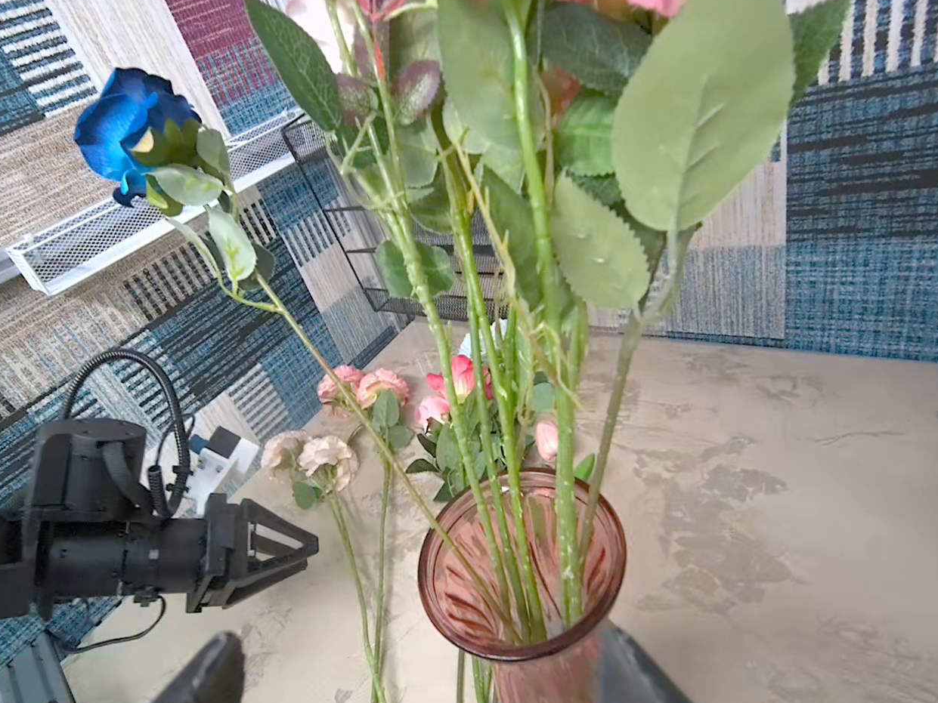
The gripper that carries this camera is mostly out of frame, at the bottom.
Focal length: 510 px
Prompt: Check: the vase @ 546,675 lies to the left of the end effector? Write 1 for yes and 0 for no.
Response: 0

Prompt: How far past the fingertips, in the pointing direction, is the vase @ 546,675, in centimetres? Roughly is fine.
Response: 10 centimetres.

